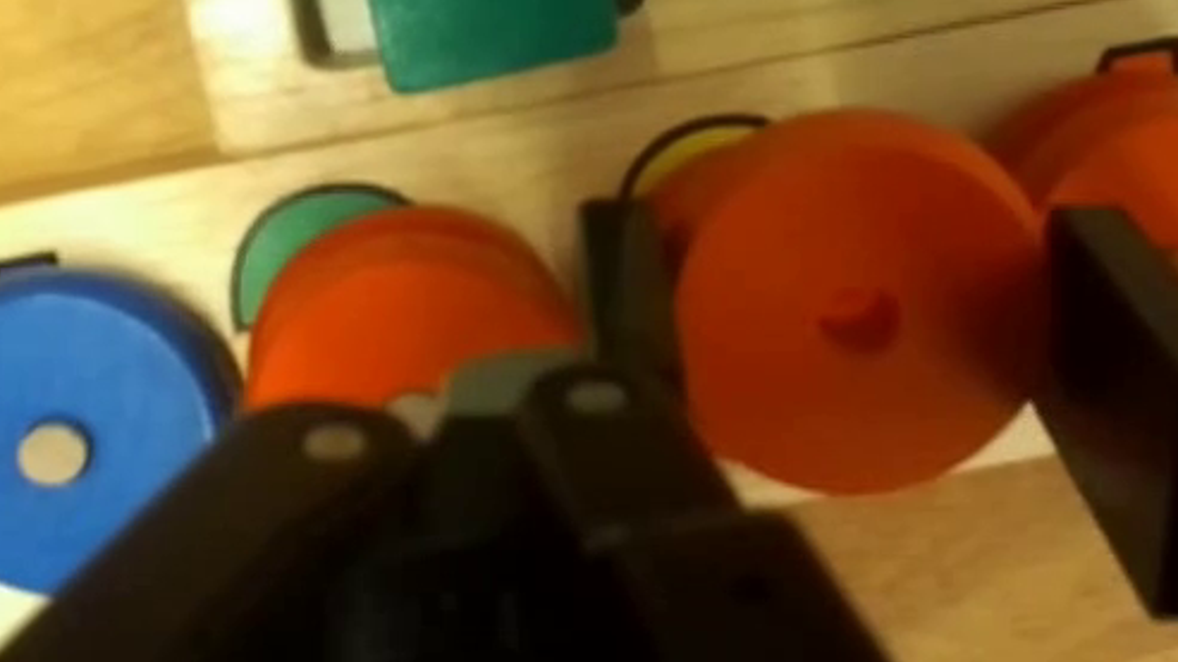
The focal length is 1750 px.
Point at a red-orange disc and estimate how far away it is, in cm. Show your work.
Location: (859, 287)
Opposite edges: (856, 111), (862, 490)
Span in pixels = sqrt((862 - 856)^2 + (490 - 111)^2) = 379 px
Real span: about 3.6 cm
Distance = focal length * real span / span in pixels = 1750 * 3.6 / 379 = 16.6 cm
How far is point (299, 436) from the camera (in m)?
0.118
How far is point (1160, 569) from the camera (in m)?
0.139
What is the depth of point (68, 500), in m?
0.197
